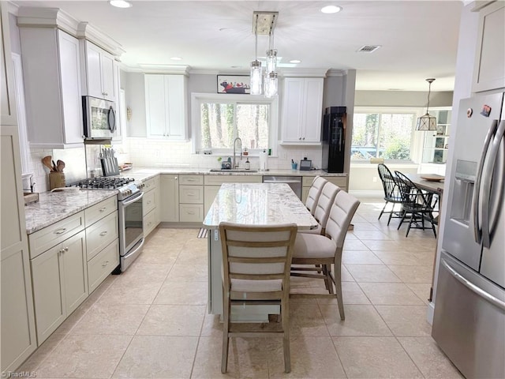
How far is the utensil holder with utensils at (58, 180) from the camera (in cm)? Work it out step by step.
Opposite edges: (52, 171), (52, 190)
Physical span: about 18.4 cm
Span in the image = 190 - 171 = 19 px
Focal length: about 320 px
Distance = focal length * physical span / span in the image = 320 * 18.4 / 19 = 309.9 cm
